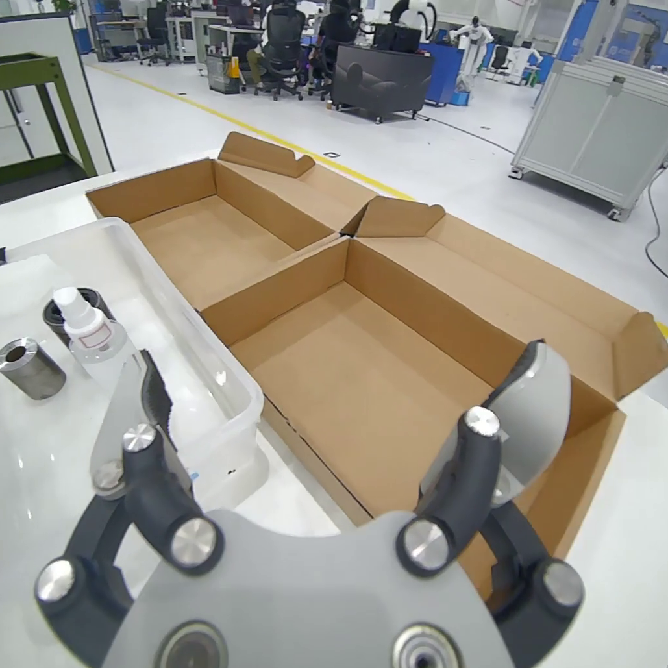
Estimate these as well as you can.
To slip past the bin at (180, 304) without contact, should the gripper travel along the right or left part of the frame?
Right.
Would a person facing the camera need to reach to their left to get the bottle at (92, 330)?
No.
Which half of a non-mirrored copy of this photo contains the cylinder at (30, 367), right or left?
Left.
